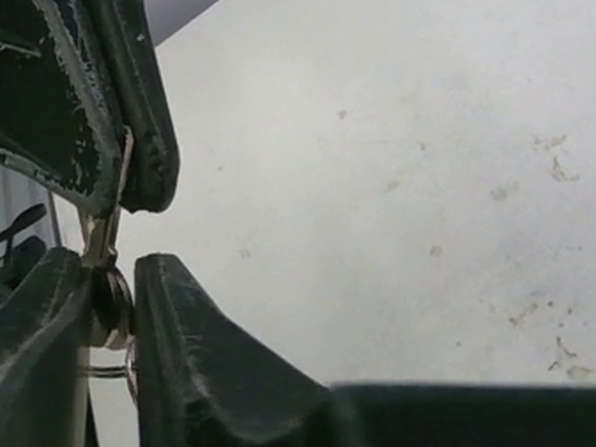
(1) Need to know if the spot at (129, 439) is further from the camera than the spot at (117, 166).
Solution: Yep
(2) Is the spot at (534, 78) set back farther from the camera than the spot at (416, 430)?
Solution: Yep
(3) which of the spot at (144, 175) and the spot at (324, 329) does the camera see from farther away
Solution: The spot at (324, 329)
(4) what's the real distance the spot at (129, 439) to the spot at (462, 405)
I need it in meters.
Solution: Approximately 0.475 meters
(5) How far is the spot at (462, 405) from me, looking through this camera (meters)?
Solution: Approximately 0.037 meters
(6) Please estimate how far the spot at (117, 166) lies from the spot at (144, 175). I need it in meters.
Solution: Approximately 0.006 meters
